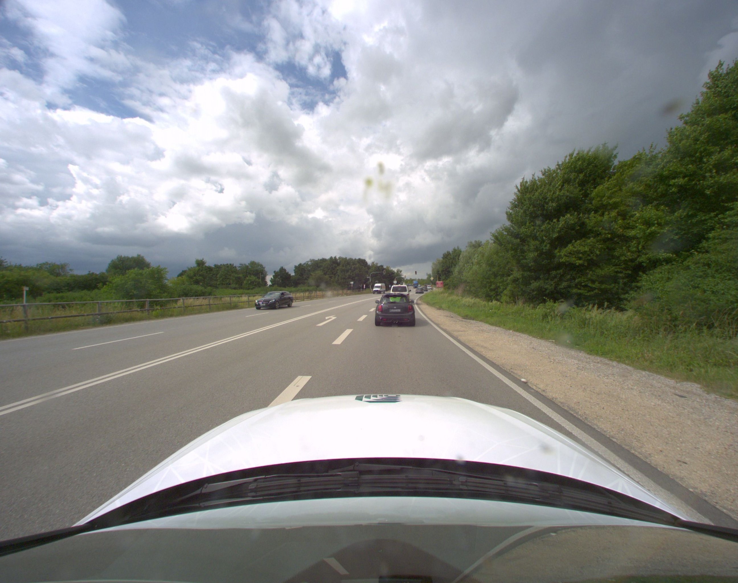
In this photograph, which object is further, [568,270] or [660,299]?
[568,270]

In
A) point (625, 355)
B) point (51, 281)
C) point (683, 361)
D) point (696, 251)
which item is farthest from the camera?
point (51, 281)

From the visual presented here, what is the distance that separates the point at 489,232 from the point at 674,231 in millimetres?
8267

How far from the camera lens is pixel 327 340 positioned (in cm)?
841

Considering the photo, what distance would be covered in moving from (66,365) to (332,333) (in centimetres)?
656

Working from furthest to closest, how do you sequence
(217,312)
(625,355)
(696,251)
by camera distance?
(217,312), (696,251), (625,355)

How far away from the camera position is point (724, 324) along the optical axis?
7.02 metres

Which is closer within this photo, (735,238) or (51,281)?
(735,238)

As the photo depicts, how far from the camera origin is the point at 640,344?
7268mm

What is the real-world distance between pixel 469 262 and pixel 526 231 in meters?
23.2

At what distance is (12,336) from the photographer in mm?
10028

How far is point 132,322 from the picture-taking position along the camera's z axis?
13.8 metres

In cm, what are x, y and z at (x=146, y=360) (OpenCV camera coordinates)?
(-516, 158, 626)

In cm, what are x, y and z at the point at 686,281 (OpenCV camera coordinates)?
(1006, -27, 890)

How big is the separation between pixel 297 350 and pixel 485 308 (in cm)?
1484

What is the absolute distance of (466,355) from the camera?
21.1 ft

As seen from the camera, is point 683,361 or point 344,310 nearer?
point 683,361

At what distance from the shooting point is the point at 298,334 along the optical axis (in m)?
9.68

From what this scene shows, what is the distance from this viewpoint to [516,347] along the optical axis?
775 cm

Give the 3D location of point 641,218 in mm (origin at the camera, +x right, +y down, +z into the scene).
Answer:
(11831, -3112, 12224)

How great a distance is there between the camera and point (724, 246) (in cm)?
893

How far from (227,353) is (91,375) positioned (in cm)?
234

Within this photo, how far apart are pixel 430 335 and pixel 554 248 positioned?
11.5 meters
